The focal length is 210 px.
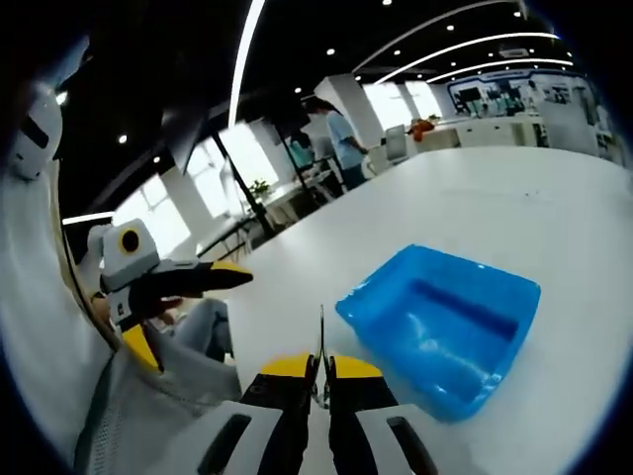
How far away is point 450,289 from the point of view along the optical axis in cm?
19.5

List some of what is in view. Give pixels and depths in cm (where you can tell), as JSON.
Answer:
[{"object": "tweezers", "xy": [321, 343]}, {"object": "container", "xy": [441, 326], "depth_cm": 17.6}]

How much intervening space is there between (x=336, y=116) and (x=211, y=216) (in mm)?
3025

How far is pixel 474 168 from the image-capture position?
0.474 meters

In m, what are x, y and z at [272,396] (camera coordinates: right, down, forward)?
(-0.016, 0.051, 0.060)

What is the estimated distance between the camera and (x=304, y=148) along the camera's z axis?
5.621 ft

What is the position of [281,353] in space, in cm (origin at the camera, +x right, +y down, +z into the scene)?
(-5.0, 13.4, 25.0)

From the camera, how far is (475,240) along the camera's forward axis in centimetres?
25.2

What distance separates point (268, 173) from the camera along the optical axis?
3.823 m

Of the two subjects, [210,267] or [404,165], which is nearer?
[210,267]

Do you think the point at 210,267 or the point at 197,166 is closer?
the point at 210,267

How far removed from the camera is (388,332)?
205 millimetres

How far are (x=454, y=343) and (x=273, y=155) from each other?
426.6 cm

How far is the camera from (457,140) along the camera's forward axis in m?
1.980

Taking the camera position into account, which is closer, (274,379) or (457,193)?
(274,379)

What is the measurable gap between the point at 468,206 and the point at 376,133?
3.954m

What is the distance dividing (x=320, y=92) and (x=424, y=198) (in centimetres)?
418.4

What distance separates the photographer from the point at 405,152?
5.821 ft
